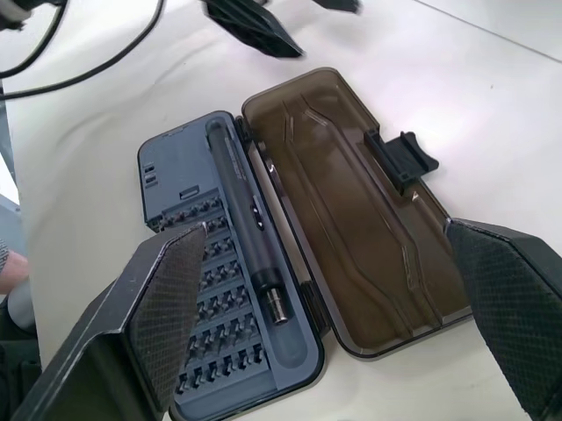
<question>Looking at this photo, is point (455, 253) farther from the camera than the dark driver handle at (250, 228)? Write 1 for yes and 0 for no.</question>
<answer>0</answer>
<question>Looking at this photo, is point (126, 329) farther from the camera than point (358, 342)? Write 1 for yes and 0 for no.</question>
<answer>0</answer>
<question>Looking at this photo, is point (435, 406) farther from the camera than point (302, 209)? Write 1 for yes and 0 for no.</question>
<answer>0</answer>
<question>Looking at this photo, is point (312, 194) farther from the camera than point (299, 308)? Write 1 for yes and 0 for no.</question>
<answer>1</answer>
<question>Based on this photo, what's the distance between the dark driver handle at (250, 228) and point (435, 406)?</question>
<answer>~5.0 inches.</answer>
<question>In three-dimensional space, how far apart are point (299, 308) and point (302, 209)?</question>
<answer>~2.6 inches.</answer>
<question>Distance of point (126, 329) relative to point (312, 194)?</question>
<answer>~7.0 inches.</answer>
